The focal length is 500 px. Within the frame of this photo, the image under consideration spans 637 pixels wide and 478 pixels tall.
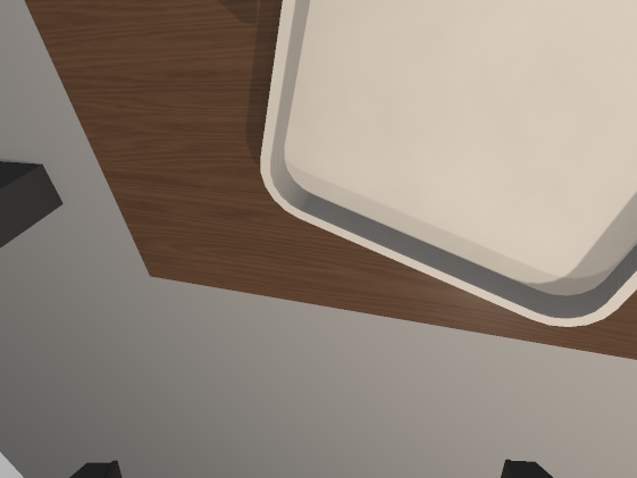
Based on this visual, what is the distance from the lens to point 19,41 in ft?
5.145

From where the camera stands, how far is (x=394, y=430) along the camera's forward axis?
6.701ft

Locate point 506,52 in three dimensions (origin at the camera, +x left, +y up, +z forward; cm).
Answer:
(-9.5, 9.4, 25.0)

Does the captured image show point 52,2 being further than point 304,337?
No

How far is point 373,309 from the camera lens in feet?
1.322

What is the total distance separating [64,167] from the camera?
185.8cm

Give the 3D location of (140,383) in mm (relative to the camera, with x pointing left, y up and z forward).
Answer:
(966, -782, 2716)

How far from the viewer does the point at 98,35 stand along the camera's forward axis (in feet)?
1.140

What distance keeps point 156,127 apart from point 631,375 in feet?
5.009

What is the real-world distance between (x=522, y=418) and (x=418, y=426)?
422mm

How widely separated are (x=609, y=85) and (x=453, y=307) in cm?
18.4

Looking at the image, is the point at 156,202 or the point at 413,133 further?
the point at 156,202

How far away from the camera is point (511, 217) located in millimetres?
303

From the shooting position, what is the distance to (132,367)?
103.84 inches

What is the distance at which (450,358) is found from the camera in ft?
5.446

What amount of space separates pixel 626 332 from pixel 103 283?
7.369 feet

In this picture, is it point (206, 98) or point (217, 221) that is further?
point (217, 221)
